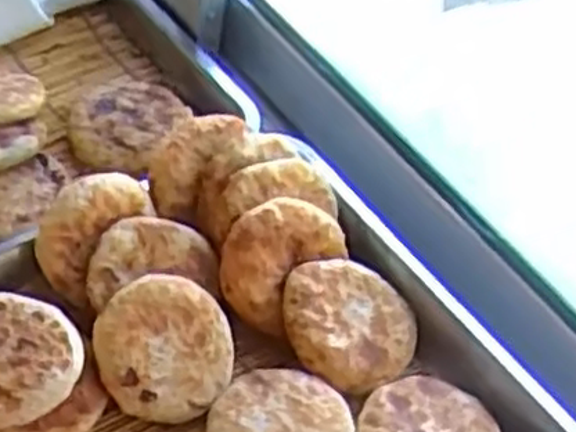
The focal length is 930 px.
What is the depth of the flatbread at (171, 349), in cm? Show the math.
Opposite edges: (162, 274), (162, 424)
True span ≈ 10.2 cm
Span in the image = 424 - 274 = 150 px
Distance = focal length · true span / span in the image = 930 · 10.2 / 150 = 63.2 cm
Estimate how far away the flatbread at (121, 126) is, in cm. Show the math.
Opposite edges: (67, 115), (192, 115)
True span ≈ 10.2 cm
Span in the image = 192 - 67 = 125 px
Distance = focal length · true span / span in the image = 930 · 10.2 / 125 = 75.9 cm
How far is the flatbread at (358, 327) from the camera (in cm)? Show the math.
Opposite edges: (349, 259), (349, 394)
True span ≈ 9.4 cm
Span in the image = 394 - 259 = 135 px
Distance = focal length · true span / span in the image = 930 · 9.4 / 135 = 64.8 cm
